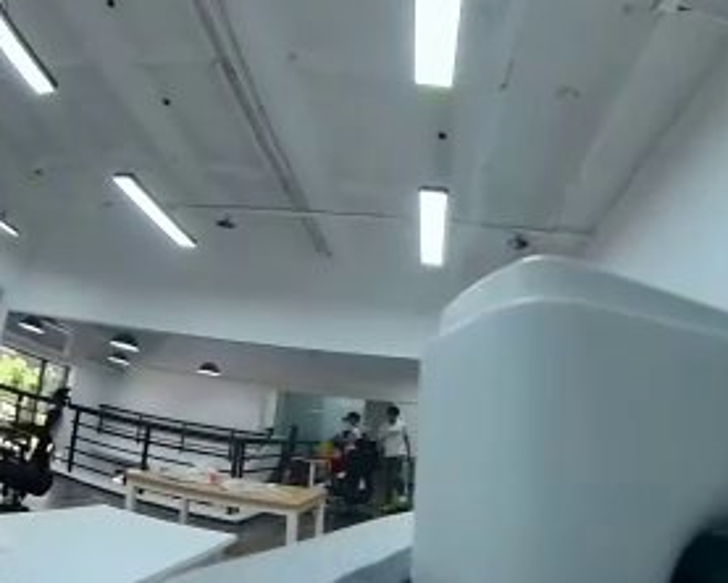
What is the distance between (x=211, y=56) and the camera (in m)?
2.399

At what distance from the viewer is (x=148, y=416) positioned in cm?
595.8

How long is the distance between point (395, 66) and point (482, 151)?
82.9 cm

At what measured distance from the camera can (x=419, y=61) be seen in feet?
5.166

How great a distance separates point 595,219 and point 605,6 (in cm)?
168.8

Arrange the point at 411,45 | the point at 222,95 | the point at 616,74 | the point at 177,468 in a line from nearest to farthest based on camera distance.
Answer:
the point at 616,74 < the point at 411,45 < the point at 177,468 < the point at 222,95

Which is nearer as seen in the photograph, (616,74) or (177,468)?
(616,74)

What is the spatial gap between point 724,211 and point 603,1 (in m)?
1.161

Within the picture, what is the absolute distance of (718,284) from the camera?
1.255 metres

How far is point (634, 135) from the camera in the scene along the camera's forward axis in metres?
1.842

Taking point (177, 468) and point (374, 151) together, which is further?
point (374, 151)

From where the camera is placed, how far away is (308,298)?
4729mm

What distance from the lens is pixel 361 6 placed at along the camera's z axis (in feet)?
6.379

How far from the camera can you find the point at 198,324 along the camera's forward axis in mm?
4834

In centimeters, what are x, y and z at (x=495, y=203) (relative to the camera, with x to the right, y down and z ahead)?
(106.0, -75.2, 313.9)

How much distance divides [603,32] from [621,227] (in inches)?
52.98

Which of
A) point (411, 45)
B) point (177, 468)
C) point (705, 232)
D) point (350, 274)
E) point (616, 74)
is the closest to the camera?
point (705, 232)

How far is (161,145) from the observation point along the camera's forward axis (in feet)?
12.146

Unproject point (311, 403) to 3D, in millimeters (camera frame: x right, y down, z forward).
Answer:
(-791, 1581, 5780)

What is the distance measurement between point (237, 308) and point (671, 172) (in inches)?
177.48

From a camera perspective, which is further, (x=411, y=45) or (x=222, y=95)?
(x=222, y=95)

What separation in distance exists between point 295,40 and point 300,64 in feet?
0.590

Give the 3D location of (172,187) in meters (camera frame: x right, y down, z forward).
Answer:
(-2.076, -1.079, 4.300)
